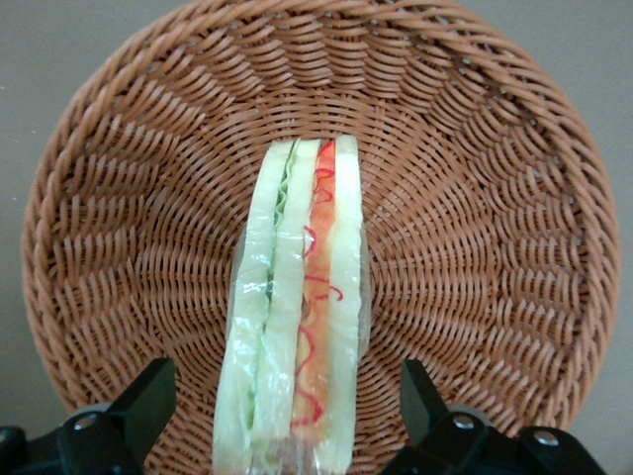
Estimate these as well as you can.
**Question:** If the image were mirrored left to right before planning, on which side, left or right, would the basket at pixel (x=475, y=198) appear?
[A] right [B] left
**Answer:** [B]

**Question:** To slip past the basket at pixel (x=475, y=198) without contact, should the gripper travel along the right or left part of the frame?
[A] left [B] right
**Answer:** [A]

